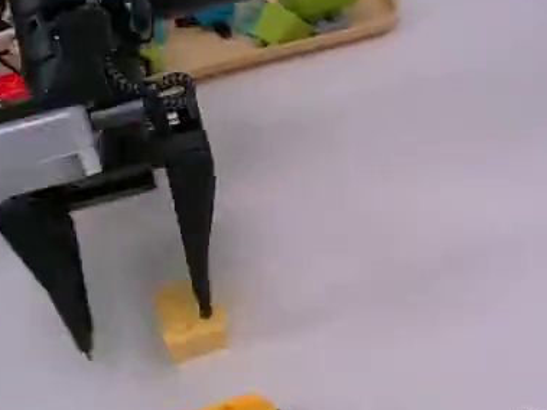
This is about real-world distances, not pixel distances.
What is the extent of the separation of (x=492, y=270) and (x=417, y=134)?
4.76 inches

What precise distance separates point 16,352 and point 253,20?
0.332m

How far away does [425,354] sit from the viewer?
11.20 inches

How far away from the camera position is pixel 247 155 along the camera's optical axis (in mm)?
398

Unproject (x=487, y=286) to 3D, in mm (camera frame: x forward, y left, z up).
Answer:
(312, -115, -44)

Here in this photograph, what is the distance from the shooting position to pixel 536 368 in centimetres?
27.7

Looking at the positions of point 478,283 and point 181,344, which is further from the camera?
point 478,283

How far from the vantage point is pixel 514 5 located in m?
0.520

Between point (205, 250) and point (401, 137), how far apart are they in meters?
0.198

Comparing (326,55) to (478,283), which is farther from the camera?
(326,55)

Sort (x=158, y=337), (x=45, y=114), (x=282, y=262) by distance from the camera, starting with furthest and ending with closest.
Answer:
(x=282, y=262)
(x=158, y=337)
(x=45, y=114)

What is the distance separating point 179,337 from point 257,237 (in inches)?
3.50

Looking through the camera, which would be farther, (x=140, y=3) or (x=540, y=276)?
(x=540, y=276)

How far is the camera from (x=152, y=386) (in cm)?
27.9

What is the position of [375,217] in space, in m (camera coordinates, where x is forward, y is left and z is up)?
(0.352, -0.062, -0.008)

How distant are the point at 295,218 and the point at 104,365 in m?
0.143

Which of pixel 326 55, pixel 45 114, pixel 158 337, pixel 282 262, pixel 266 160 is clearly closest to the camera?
pixel 45 114

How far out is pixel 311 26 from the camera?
19.19 inches

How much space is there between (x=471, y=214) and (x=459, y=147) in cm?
6.1

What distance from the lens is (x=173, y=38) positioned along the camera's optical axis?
509 millimetres

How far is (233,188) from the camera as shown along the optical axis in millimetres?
376

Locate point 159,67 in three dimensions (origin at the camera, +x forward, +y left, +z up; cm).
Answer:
(46.6, 9.4, 11.3)

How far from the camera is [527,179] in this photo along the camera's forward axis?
0.367 metres
